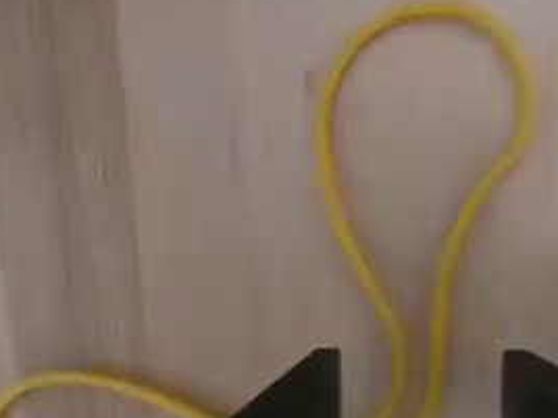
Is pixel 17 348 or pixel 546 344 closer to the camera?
pixel 546 344

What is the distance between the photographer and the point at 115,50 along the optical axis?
120 mm

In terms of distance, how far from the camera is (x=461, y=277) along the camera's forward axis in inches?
4.29

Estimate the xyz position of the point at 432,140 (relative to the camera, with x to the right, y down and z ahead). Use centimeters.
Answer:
(2.5, -1.1, 10.9)

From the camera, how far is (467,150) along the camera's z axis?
0.11m

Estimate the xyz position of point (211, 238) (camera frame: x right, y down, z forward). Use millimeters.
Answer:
(-11, 5, 118)

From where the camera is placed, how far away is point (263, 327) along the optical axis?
11.7 cm

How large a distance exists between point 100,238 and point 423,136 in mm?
58

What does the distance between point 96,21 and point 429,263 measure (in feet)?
0.23

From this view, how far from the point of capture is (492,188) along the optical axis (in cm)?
10.7

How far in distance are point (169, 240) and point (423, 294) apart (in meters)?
0.04

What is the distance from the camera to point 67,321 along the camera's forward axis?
4.89 inches

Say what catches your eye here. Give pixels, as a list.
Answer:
- yellow rubber band (390,244)

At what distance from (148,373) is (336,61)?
0.207 ft

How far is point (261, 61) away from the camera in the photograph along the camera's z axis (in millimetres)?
115

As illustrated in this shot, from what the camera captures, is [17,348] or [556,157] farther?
[17,348]

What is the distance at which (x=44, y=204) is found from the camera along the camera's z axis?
0.12 meters
